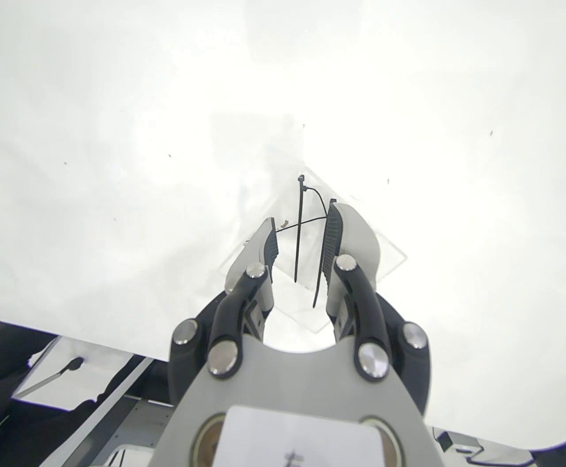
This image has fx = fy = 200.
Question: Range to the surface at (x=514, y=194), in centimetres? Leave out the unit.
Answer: 15.8

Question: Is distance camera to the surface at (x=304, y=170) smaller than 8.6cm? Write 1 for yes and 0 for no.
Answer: 0

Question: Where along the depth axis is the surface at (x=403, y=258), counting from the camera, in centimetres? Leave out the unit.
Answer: 17.7

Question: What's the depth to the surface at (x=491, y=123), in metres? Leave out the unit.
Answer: 0.139

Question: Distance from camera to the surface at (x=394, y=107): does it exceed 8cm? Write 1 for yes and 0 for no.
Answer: 1

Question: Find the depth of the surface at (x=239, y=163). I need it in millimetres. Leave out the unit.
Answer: 147

